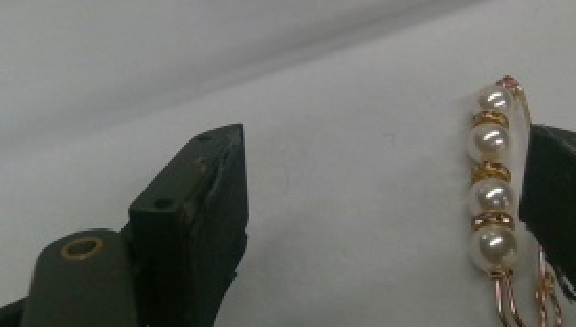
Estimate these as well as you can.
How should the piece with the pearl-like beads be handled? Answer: Gently, without bending the wire
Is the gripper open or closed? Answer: Open
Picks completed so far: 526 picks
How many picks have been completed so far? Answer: So far, 526 picks have been completed.
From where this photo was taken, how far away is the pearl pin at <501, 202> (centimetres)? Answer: about 11.1 centimeters
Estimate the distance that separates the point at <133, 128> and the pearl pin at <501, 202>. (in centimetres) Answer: about 10.6 centimeters
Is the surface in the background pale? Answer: Yes, it is pale
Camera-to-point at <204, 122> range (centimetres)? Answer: about 13.9 centimeters
